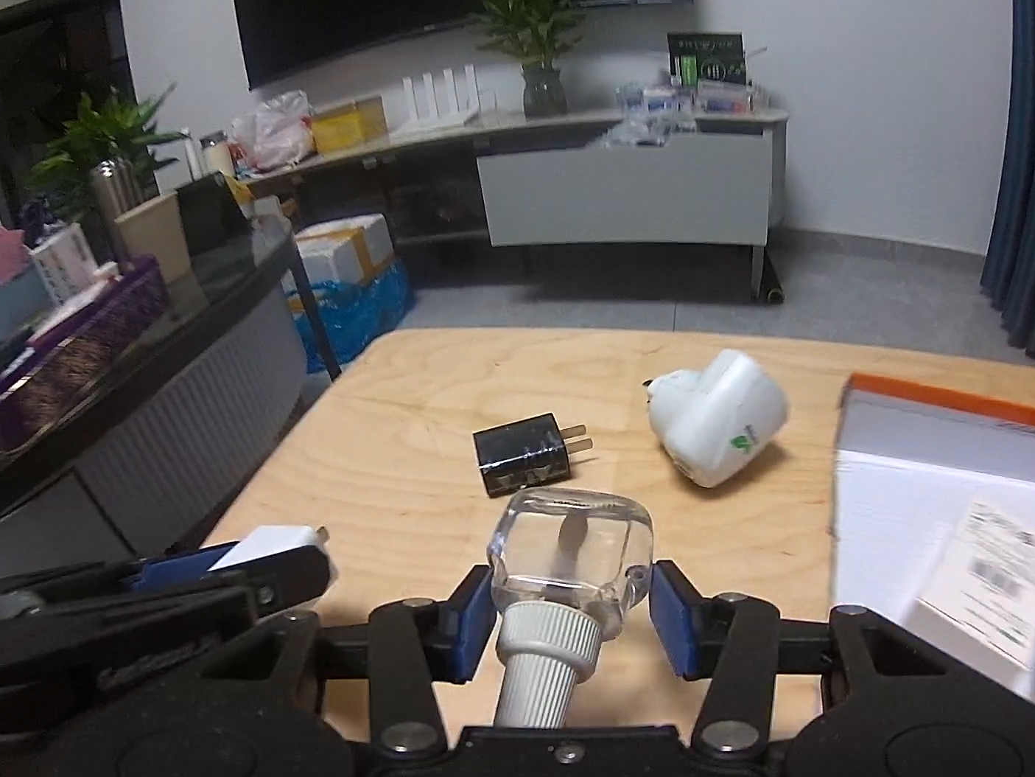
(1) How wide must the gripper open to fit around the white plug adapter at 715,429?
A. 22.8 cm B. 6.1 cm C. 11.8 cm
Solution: B
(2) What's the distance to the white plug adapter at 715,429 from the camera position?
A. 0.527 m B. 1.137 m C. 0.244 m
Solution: C
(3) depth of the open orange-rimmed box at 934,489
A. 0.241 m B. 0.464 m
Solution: A
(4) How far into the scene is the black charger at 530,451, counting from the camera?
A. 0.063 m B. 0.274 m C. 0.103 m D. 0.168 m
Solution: B
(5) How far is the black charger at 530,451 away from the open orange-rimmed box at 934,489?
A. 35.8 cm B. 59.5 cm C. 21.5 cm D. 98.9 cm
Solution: C
